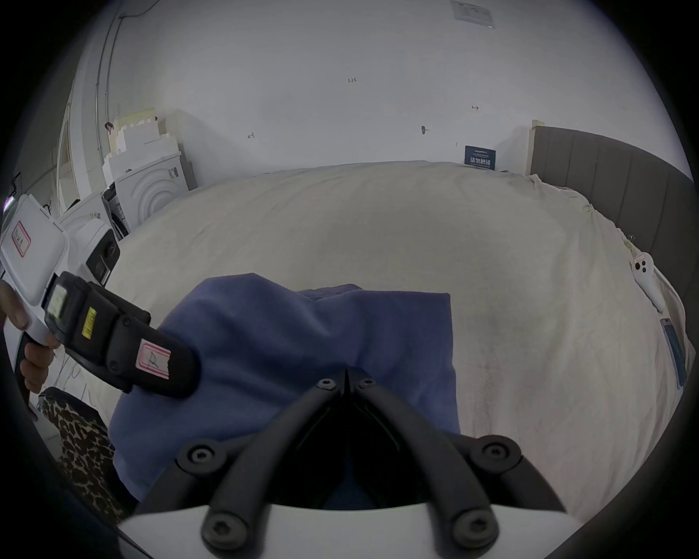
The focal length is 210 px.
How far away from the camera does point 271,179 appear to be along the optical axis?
2.391 ft

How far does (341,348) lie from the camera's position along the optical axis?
11.5 centimetres

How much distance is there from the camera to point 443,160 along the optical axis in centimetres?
87.3

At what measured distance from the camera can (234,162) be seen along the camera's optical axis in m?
1.08

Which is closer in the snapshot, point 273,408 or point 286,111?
point 273,408

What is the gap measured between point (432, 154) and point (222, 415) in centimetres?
116.8

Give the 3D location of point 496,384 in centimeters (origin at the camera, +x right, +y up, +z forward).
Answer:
(10.2, -7.3, 10.8)

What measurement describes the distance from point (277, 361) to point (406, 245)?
0.20m

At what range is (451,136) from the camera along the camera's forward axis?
30.91 inches

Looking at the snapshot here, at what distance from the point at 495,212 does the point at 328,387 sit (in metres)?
0.41

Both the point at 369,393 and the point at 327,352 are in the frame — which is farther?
the point at 327,352

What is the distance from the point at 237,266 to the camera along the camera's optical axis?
0.24 meters

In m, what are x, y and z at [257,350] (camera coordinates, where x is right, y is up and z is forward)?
(-0.056, -0.043, 0.113)

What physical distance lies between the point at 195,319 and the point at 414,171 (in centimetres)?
70.9

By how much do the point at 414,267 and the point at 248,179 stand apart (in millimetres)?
1017

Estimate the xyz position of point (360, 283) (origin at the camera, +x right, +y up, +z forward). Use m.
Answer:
(0.011, -0.003, 0.203)

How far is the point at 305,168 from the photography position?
1.04m

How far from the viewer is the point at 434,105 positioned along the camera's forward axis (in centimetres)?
70.9

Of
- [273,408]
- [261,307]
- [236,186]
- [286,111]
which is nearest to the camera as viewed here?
[273,408]

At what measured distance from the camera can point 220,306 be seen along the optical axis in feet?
0.39

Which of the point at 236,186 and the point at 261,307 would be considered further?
the point at 236,186

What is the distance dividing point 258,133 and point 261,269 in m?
1.19

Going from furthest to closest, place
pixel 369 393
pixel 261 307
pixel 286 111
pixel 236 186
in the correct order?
pixel 286 111, pixel 236 186, pixel 261 307, pixel 369 393
